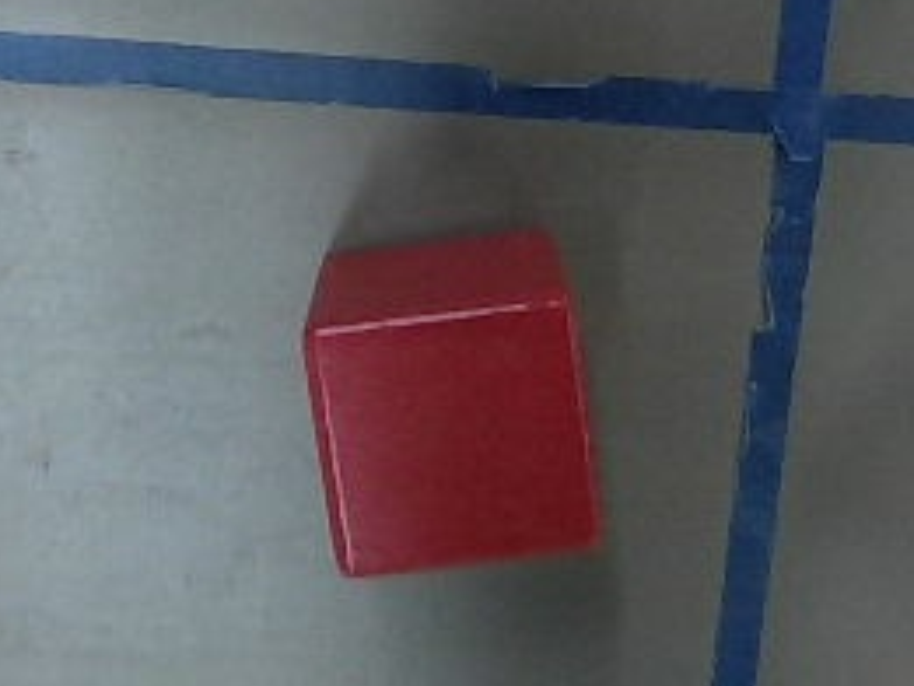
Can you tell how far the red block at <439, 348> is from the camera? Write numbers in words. Eleven inches
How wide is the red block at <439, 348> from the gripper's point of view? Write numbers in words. Two inches
